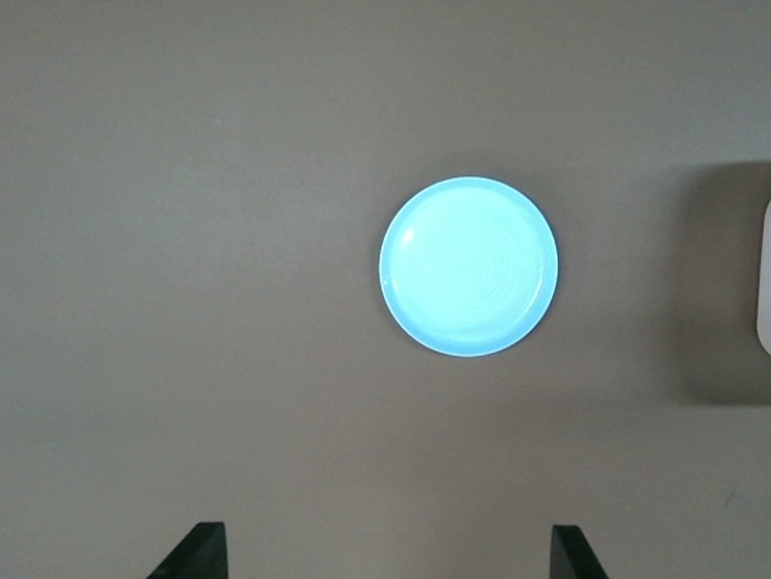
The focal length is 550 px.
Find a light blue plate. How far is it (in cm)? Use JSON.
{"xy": [467, 252], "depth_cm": 58.3}
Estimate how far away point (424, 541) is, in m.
0.647
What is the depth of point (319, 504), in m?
0.645
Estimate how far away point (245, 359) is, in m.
0.621
